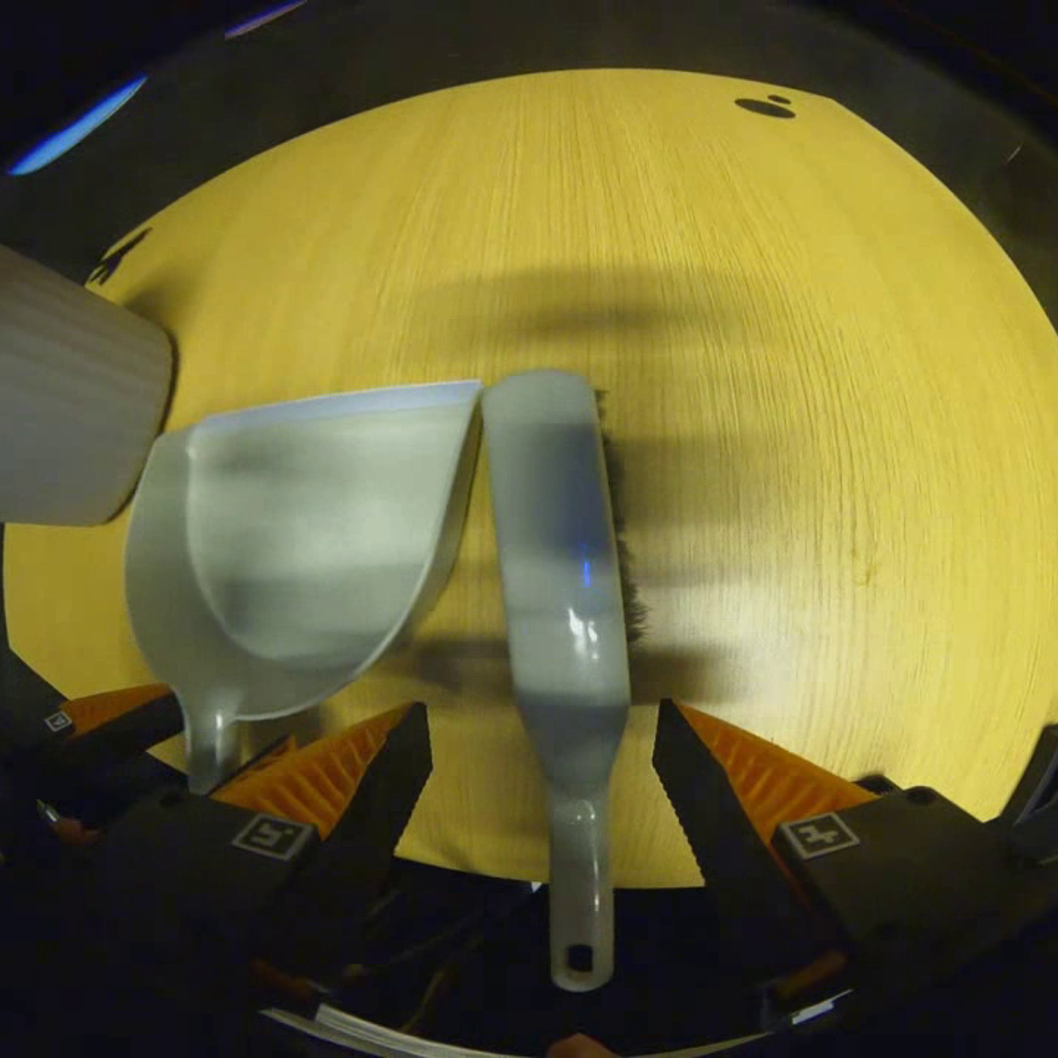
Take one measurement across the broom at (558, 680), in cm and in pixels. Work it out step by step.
Real span ≈ 3.9 cm
Endpoints: (512, 686), (629, 673)
Span in the image = √((629 − 512)² + (686 − 673)²) = 118 px
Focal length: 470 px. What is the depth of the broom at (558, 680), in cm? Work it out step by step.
Distance from the camera = focal length × real span / span in the image = 470 × 3.9 / 118 = 15.5 cm
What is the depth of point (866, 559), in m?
0.164
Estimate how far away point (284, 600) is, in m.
0.211
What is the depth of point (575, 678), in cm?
14.6
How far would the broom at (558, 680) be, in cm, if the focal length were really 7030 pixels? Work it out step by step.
Distance from the camera = focal length × real span / span in the image = 7030 × 3.9 / 118 = 232.3 cm
